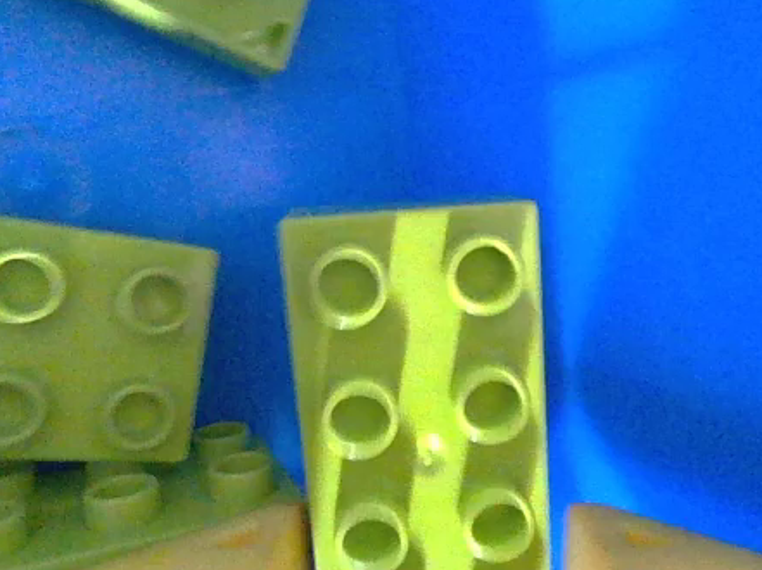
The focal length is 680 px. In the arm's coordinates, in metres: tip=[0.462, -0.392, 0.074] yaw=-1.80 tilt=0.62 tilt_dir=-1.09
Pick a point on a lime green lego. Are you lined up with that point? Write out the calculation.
Lime green lego: pixel (422, 439)
Spot straight below the gripper: (434, 540)
Offset right in the image ≈ -0.005 m
Offset up in the image ≈ 0.017 m
Image right, in the arm's axes = (cos(yaw), sin(yaw)) = (cos(-1.80), sin(-1.80)) = (-0.227, -0.974)
Image up, in the arm's axes = (-sin(yaw), cos(yaw)) = (0.974, -0.227)
Move = offset right × image right + offset up × image up = -0.005 × (-0.227, -0.974) + 0.017 × (0.974, -0.227) = (0.018, 0.001) m
Target = tip + move = (0.462, -0.392) + (0.018, 0.001) = (0.480, -0.391) m
Length of the move = √(0.018² + 0.001²) = 0.018 m
Lined up (within 0.02 m)? 0.018 < 0.02, so yes
